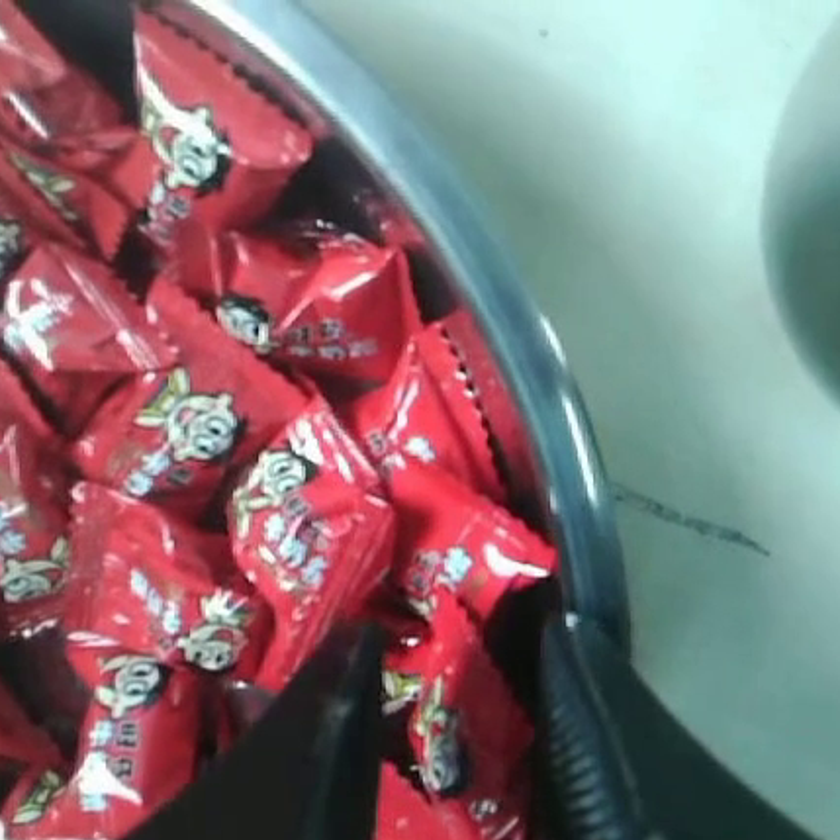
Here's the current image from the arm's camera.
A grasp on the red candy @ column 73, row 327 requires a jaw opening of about 2.0 cm.
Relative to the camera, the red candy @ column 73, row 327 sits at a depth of 15.2 cm.
